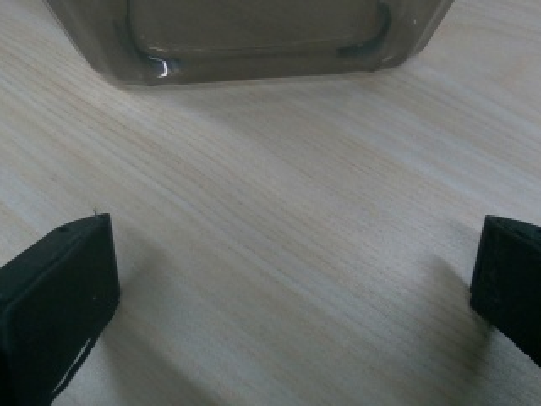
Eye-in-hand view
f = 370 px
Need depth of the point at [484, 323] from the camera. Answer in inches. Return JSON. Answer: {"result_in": 3.8}
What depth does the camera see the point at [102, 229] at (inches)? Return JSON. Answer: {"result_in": 3.0}
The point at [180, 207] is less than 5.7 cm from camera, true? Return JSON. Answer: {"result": false}
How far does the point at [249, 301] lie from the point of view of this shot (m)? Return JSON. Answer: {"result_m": 0.097}
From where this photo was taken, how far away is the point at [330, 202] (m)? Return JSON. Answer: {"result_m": 0.110}
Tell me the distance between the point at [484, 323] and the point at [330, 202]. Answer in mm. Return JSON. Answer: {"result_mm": 51}
